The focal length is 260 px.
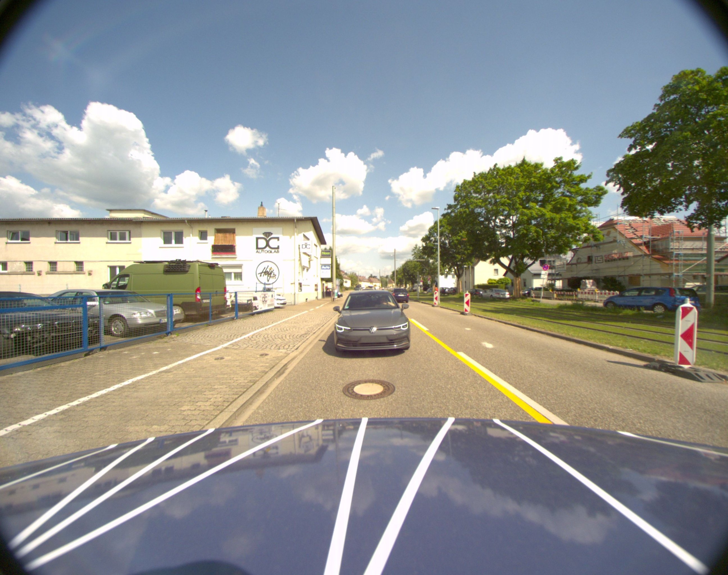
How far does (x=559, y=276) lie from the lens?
4483 cm

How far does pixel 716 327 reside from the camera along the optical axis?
32.5ft

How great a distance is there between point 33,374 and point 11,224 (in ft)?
98.9

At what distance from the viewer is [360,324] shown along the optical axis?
5.63 meters

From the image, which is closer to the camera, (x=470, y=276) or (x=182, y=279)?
(x=182, y=279)

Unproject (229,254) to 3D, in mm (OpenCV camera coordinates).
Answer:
(-11342, -2985, 21317)

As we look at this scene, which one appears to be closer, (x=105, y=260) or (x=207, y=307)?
(x=207, y=307)

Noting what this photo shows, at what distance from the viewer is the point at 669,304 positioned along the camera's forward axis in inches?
516

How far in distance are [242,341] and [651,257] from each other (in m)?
38.1

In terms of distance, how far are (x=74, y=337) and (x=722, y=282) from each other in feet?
153

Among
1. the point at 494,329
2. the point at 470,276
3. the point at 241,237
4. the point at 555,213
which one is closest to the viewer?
the point at 494,329

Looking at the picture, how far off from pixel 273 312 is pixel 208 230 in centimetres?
1142

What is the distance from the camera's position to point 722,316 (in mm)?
10680

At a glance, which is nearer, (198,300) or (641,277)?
(198,300)

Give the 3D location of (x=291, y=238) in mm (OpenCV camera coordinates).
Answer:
(-6179, -4355, 21461)

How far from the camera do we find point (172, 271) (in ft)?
33.5

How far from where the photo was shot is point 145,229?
70.7 feet

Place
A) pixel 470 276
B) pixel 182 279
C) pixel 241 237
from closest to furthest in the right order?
pixel 182 279
pixel 241 237
pixel 470 276

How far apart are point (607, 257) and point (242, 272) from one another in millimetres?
39797

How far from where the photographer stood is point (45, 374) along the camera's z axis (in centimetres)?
472

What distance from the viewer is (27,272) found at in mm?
21695

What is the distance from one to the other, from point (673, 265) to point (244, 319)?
3816 centimetres

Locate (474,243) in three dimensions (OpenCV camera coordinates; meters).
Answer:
(12.37, -5.25, 28.96)
